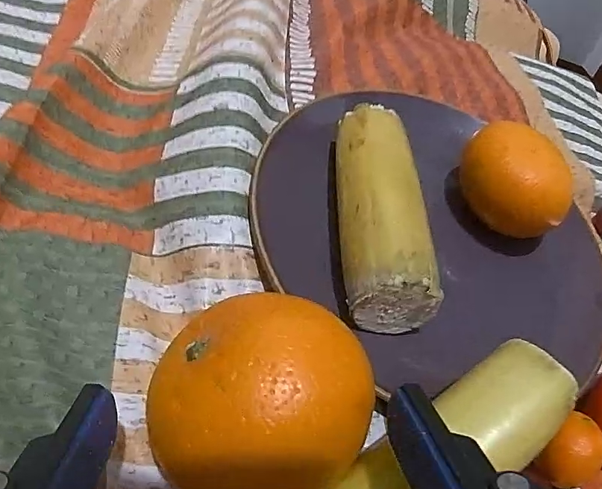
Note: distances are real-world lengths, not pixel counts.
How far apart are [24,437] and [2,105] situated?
0.613 ft

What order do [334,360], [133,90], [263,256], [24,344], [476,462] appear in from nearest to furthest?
1. [476,462]
2. [334,360]
3. [24,344]
4. [263,256]
5. [133,90]

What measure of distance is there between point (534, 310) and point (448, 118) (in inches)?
5.02

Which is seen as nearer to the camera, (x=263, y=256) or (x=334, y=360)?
(x=334, y=360)

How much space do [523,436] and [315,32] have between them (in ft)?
0.944

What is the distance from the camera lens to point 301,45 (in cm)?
29.6

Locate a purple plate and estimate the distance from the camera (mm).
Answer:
(522,284), 218 mm

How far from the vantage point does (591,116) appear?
37.3 cm

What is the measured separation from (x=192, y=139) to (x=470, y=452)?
0.177 metres

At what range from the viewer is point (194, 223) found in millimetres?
185

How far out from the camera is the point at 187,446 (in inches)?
4.00

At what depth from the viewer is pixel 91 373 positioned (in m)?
0.141

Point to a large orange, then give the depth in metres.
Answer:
(261, 403), 0.102 metres

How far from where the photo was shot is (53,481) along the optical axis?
0.067 m

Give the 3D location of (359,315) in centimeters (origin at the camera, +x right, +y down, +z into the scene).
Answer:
(2.2, 2.6, 17.0)

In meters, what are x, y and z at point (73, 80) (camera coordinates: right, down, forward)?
(-0.117, -0.089, 0.209)

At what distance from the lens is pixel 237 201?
191mm

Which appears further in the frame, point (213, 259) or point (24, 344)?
point (213, 259)

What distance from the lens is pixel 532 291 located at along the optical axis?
21.6 centimetres
